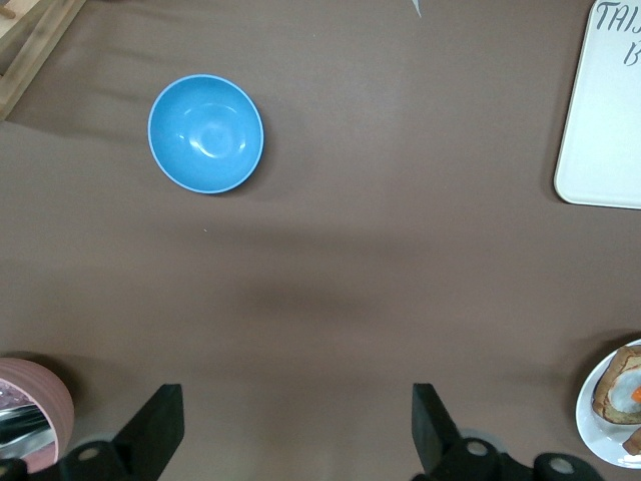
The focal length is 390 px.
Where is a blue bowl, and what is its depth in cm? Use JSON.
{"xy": [205, 134], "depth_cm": 49.4}
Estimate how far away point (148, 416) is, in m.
0.123
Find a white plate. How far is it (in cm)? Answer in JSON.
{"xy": [604, 436], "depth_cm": 59.6}
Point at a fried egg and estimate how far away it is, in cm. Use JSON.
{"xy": [624, 395], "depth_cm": 55.5}
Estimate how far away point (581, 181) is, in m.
0.522
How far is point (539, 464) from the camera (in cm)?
9.6
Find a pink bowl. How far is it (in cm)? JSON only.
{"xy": [27, 376], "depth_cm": 50.7}
